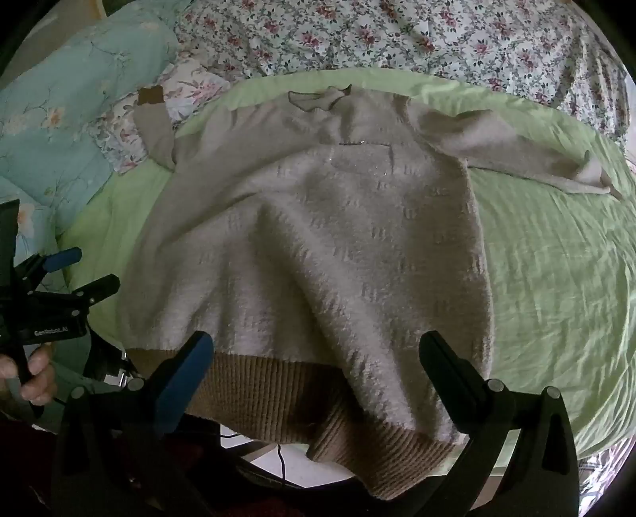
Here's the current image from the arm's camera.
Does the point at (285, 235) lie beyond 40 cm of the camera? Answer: No
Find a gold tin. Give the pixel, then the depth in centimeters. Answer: Not found
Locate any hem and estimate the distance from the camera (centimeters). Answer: (278, 390), 17 cm
